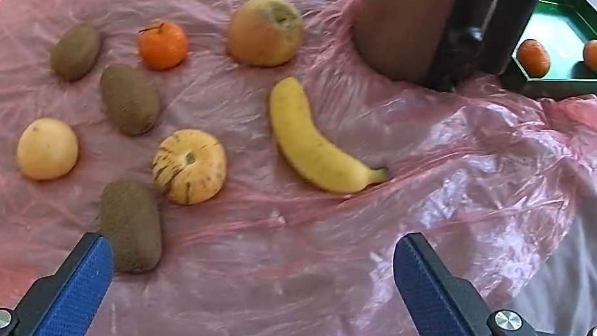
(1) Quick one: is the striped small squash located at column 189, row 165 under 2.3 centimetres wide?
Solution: no
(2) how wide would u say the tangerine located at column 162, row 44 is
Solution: 4.8 centimetres
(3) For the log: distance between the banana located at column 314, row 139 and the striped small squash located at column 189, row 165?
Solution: 9.4 centimetres
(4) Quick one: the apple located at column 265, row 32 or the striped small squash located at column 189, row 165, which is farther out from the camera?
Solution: the apple
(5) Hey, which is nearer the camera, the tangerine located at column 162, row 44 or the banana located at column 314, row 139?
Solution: the banana
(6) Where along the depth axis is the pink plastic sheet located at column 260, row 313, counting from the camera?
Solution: 21.8 centimetres
